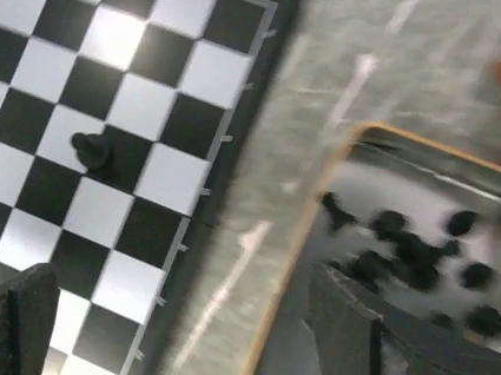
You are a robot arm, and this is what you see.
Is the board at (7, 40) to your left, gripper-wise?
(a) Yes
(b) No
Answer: a
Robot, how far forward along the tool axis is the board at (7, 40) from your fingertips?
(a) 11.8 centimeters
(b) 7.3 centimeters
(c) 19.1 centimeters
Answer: c
